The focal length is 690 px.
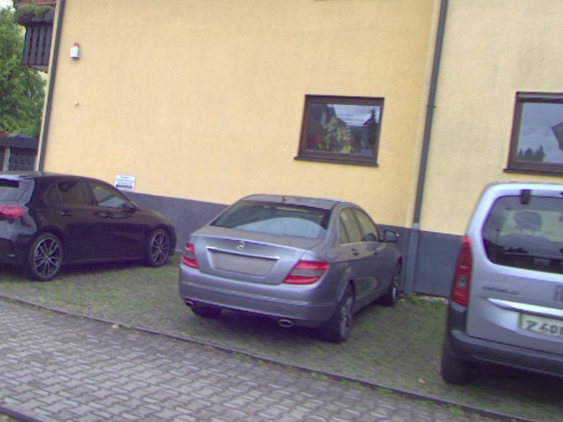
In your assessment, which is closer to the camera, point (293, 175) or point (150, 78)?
point (293, 175)

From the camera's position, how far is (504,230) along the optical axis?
623 centimetres

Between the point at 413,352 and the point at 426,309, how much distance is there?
2660 millimetres

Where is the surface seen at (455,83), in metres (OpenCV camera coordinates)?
(2.55, -1.86, 11.10)

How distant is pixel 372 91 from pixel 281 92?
5.30ft

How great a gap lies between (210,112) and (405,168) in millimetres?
3801

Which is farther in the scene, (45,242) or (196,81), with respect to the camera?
(196,81)

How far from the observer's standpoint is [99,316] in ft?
24.4

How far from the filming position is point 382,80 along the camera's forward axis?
12252 mm

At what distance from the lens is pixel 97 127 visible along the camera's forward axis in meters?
14.2

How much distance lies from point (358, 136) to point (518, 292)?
32.9 ft

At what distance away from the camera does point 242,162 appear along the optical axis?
42.8 ft

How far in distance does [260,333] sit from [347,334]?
0.90 meters

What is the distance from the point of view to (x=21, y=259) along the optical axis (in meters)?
8.63

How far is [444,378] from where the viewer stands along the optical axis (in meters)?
6.85

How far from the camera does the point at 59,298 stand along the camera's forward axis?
26.6 feet

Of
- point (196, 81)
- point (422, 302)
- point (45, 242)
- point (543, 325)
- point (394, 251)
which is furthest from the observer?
point (196, 81)

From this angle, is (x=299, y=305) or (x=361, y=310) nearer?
(x=299, y=305)

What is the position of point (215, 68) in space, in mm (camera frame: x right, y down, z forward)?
(-1284, -2665, 13349)

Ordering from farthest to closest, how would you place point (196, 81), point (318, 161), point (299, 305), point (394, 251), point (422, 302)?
point (196, 81), point (318, 161), point (422, 302), point (394, 251), point (299, 305)

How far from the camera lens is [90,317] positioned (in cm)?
734

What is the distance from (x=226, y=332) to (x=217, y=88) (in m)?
6.85

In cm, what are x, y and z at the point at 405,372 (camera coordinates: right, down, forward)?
(114, 148, 690)
